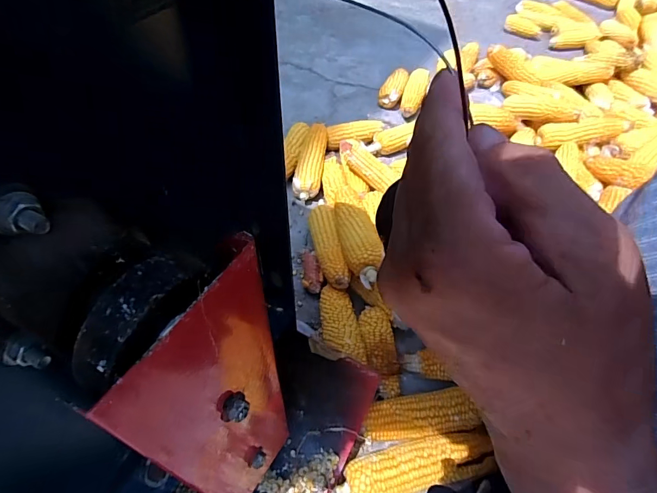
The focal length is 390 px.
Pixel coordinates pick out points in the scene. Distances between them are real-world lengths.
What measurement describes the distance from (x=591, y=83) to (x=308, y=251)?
3.375 ft

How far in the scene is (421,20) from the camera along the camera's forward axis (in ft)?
4.862

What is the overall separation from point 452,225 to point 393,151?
0.896 m

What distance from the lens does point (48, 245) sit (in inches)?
6.30

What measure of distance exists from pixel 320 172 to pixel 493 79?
2.308 ft

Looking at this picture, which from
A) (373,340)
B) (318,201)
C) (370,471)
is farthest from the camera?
(318,201)

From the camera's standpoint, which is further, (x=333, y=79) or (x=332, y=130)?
(x=333, y=79)

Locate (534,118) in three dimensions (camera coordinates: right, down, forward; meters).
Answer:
(0.500, -0.312, 0.956)

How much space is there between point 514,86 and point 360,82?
45.3cm

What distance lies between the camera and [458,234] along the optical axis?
0.091m

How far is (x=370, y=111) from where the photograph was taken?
1.104m

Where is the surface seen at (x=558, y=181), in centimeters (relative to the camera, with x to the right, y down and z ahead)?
(5.8, -1.6, 10.0)

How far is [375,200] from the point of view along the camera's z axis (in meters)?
0.785

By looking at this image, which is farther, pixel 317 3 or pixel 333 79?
pixel 317 3

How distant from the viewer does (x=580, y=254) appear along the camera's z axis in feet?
0.306

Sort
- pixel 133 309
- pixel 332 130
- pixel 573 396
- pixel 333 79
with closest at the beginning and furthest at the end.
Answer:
pixel 573 396 → pixel 133 309 → pixel 332 130 → pixel 333 79

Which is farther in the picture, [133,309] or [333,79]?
[333,79]

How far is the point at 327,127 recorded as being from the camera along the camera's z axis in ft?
3.075

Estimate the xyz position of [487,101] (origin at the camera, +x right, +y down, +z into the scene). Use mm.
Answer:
(483, -440, 1193)

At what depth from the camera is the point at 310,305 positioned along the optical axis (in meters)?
0.699

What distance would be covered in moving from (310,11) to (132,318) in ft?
5.503

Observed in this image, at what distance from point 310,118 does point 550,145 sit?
58.9cm

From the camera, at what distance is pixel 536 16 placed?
152.6cm
